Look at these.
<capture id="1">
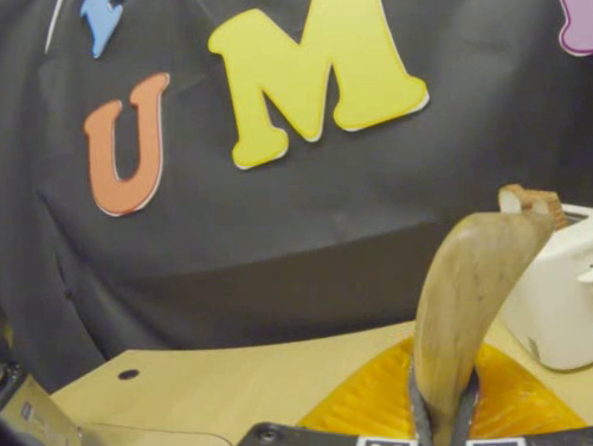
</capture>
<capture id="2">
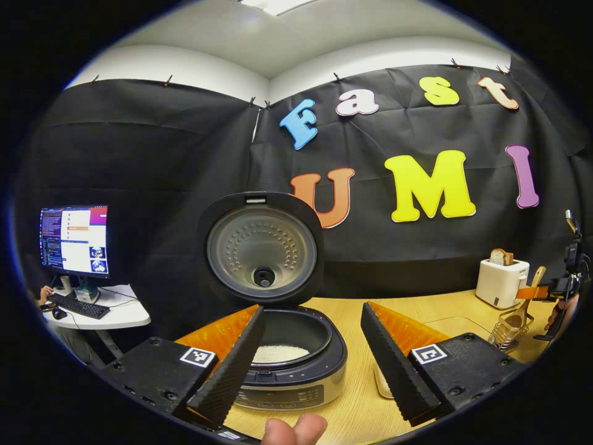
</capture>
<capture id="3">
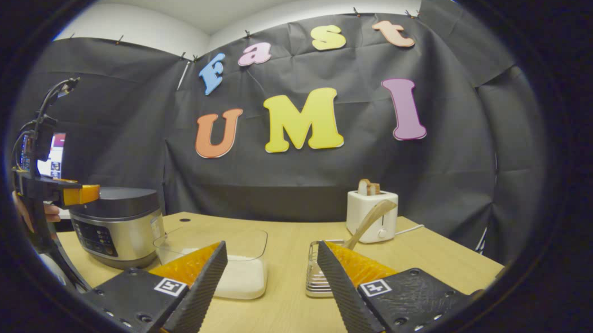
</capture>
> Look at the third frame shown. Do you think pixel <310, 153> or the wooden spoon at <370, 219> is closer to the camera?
the wooden spoon at <370, 219>
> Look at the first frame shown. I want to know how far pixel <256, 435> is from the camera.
8.1 cm
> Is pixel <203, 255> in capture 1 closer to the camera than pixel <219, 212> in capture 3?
yep
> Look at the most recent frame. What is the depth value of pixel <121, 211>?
22.7 cm
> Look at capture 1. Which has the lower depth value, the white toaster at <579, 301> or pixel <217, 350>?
the white toaster at <579, 301>
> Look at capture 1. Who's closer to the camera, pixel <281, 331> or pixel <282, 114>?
pixel <282, 114>
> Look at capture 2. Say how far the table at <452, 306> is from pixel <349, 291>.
43.8 cm
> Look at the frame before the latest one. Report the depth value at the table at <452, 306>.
45.2 cm
